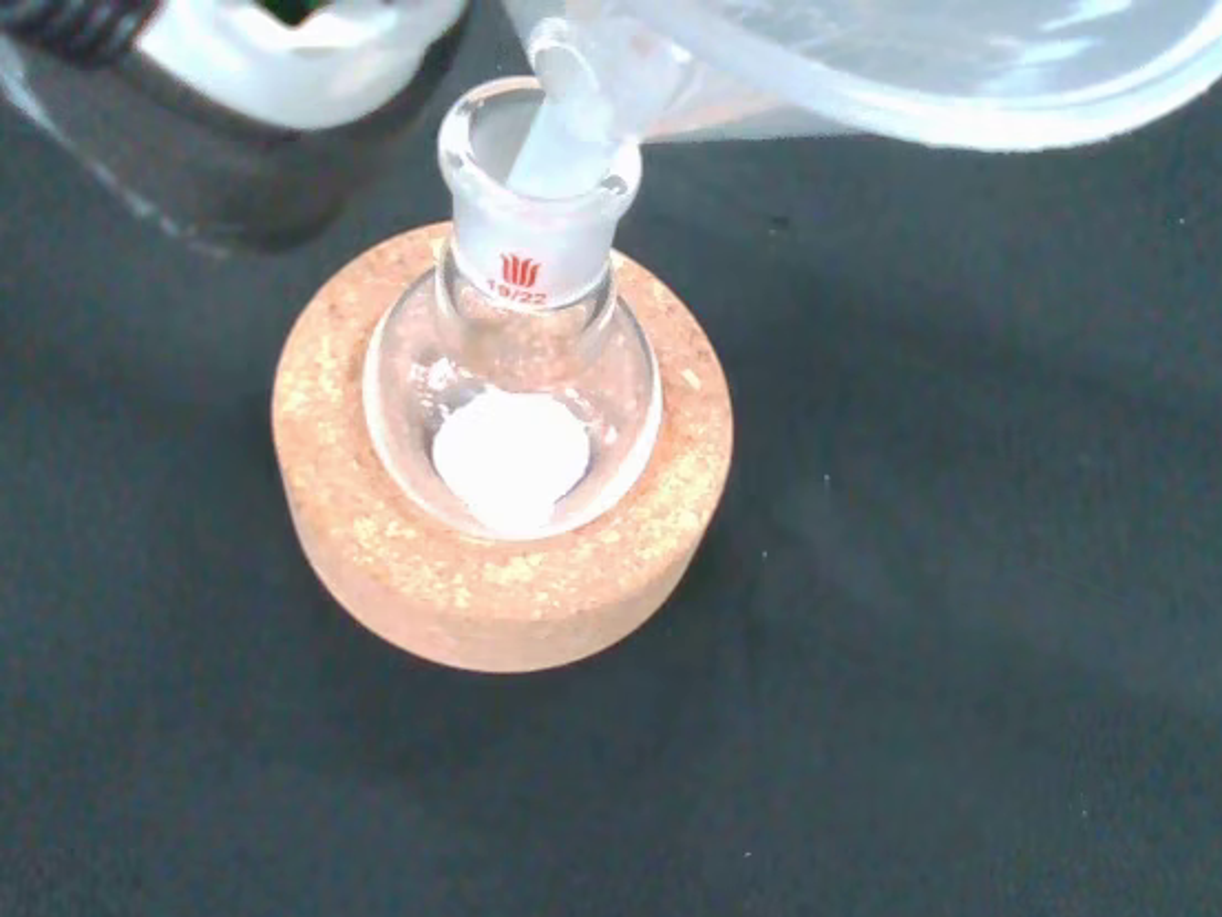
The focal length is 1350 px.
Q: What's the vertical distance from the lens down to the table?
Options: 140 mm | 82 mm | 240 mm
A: 240 mm
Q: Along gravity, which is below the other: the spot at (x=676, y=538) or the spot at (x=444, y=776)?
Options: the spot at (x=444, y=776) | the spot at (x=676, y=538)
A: the spot at (x=444, y=776)
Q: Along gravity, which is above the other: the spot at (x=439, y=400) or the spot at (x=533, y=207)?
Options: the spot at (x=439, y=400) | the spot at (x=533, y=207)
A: the spot at (x=533, y=207)
